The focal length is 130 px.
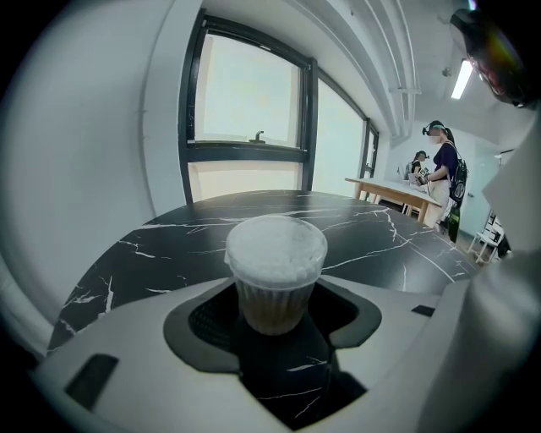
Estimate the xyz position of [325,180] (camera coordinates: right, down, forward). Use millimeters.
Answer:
(583, -384, 1301)

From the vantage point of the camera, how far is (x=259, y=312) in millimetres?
83

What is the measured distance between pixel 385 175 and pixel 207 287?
3.52 m

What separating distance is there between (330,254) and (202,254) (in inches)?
6.83

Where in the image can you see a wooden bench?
[397, 190]

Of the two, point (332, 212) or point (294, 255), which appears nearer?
point (294, 255)

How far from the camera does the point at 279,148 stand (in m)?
0.79

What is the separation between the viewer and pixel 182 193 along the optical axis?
1.024ft

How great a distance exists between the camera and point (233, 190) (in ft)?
2.48

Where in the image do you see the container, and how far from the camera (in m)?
(276, 253), 0.079 m

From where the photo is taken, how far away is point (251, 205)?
331 mm

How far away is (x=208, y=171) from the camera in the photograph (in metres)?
0.62

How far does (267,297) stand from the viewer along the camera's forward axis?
72 mm

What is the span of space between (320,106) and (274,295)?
141.5 centimetres

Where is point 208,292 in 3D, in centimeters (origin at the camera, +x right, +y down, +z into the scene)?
(-4.4, 5.3, 7.5)

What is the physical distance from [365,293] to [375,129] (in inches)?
131.30

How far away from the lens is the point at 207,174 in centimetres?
62.6

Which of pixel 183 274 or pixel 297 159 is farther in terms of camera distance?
pixel 297 159

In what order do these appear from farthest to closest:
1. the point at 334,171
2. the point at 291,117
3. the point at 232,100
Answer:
1. the point at 334,171
2. the point at 291,117
3. the point at 232,100
